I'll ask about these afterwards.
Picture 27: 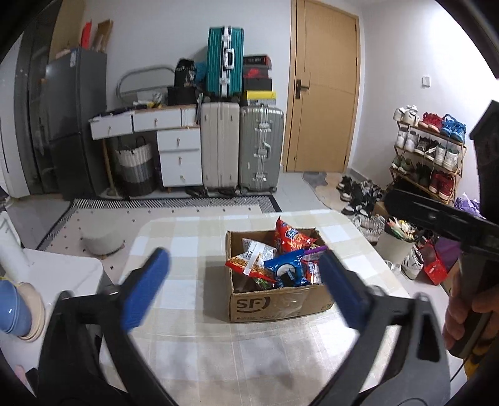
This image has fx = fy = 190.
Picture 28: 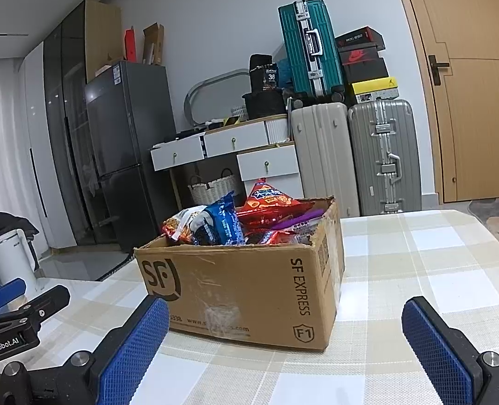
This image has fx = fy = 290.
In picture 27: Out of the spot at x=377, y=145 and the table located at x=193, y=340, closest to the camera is the table located at x=193, y=340.
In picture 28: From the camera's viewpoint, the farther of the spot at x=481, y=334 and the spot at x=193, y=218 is the spot at x=193, y=218.
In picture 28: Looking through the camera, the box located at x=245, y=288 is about 23 cm away.
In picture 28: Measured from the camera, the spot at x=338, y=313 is 27 cm away.
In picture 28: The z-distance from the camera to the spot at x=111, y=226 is 244 cm.
